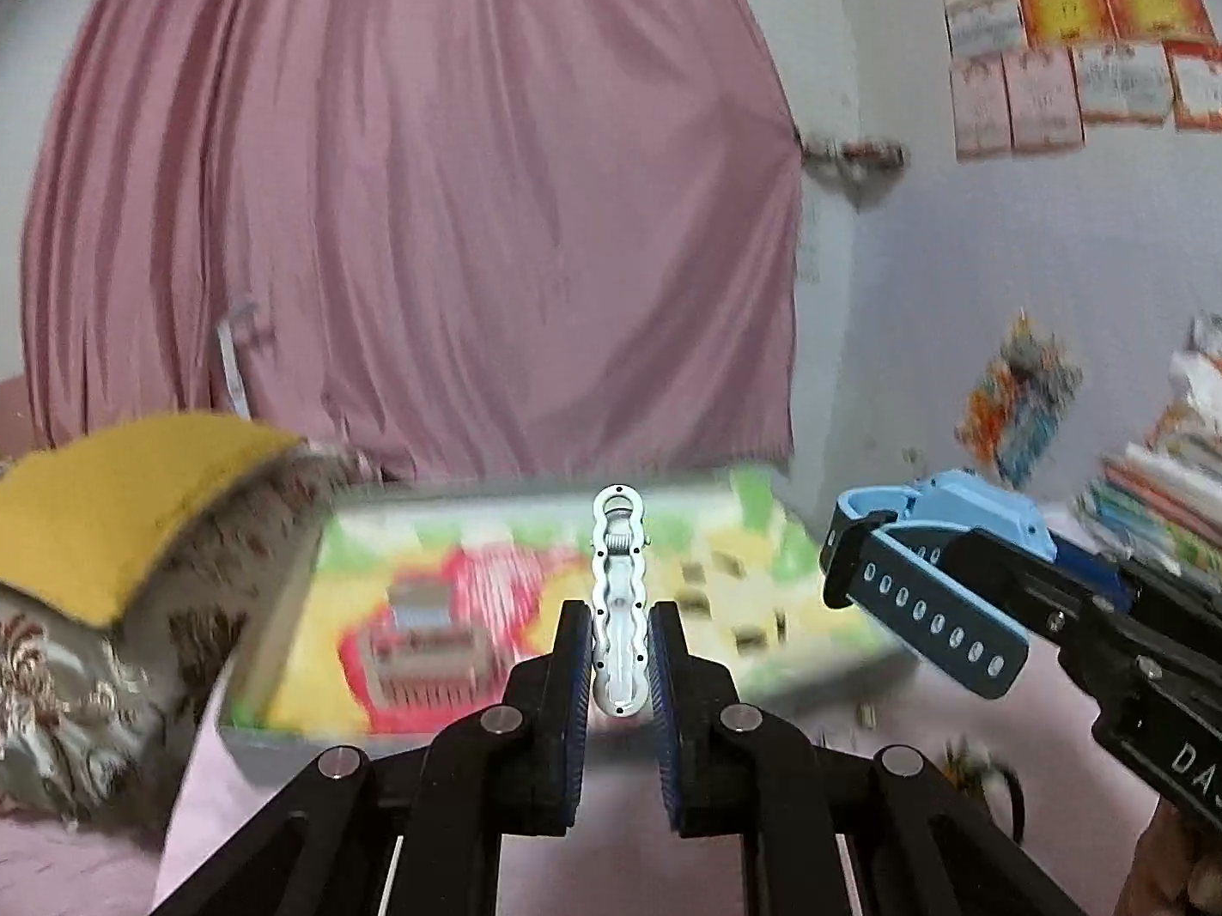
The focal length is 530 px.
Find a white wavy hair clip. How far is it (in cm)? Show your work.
Location: (620, 573)
Edge pixels: (619, 485), (621, 717)
Apparent size = sqrt((621 - 619)**2 + (717 - 485)**2) = 232 px
True size ~ 5.7 cm
Depth = focal length * true size / apparent size = 530 * 5.7 / 232 = 13.0 cm
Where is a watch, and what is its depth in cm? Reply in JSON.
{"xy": [970, 500], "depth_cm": 12.5}
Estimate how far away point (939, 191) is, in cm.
103.5
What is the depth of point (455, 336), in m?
1.25
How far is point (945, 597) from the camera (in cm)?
11.0
